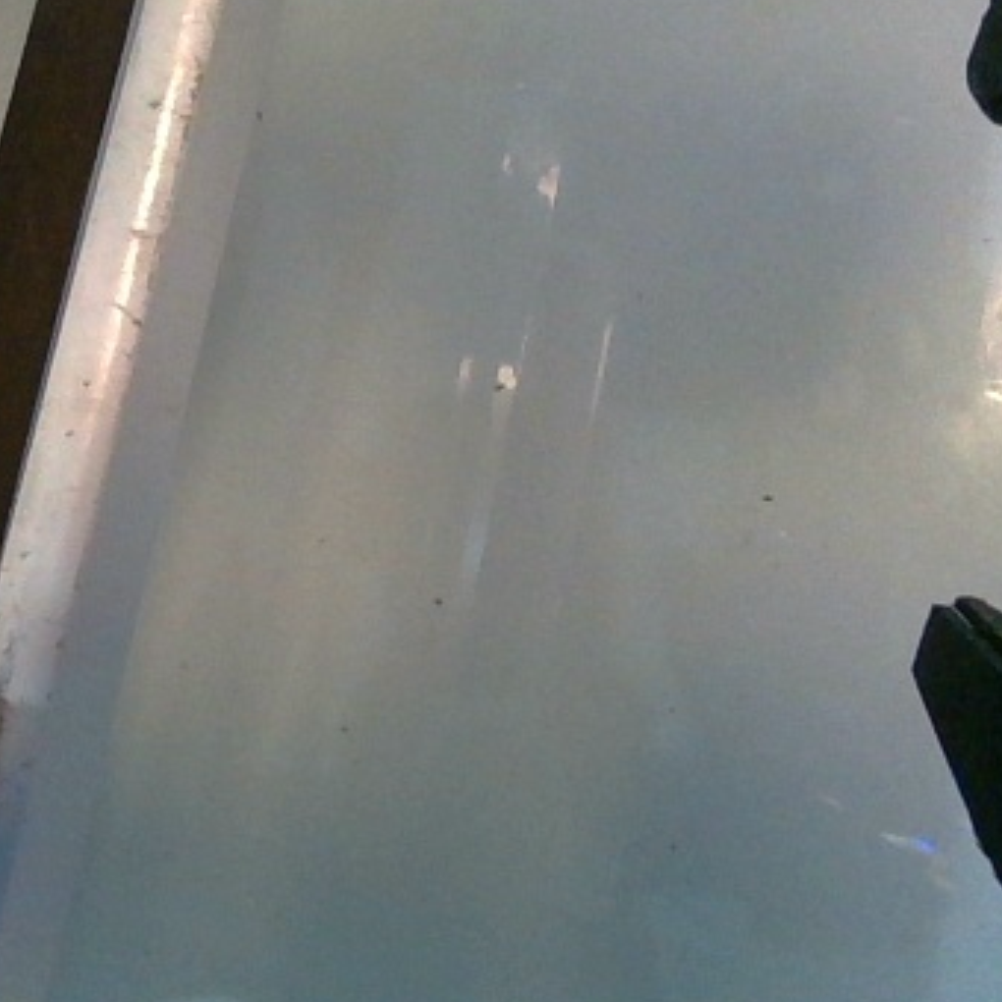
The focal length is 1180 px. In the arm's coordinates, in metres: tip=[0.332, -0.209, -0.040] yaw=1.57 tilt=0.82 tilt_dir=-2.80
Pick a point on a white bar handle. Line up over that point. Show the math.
White bar handle: at (142, 355)
Where the gripper would land: (606, 671)
Offset right in the picture ≈ -0.015 m
Offset up in the picture ≈ 0.020 m
Picture right, in the arm's axes = (cos(yaw), sin(yaw)) = (cos(1.57), sin(1.57)) = (0.001, 1.000)
Picture up, in the arm's axes = (-sin(yaw), cos(yaw)) = (-1.000, 0.001)
Move = offset right × picture right + offset up × picture up = -0.015 × (0.001, 1.000) + 0.020 × (-1.000, 0.001) = (-0.020, -0.015) m
Goal = tip + move = (0.332, -0.209) + (-0.020, -0.015) = (0.312, -0.224) m
Length of the move = √((-0.020)² + (-0.015)²) = 0.025 m
Already lined up (within 0.02 m)? 0.025 ≥ 0.02, so no
